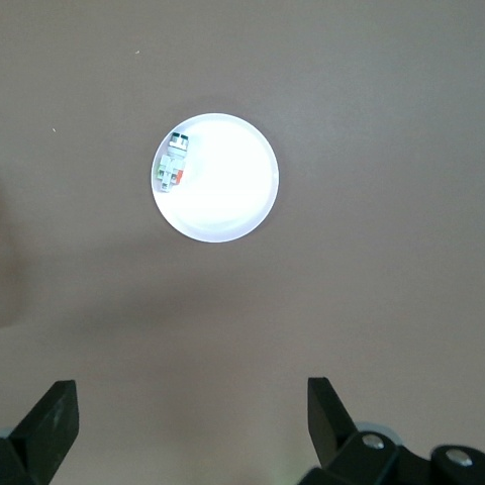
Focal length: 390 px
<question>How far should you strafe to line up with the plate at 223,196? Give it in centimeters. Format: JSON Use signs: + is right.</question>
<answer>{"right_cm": 2.2}</answer>
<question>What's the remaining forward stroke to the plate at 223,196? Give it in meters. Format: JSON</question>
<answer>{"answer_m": 0.432}</answer>
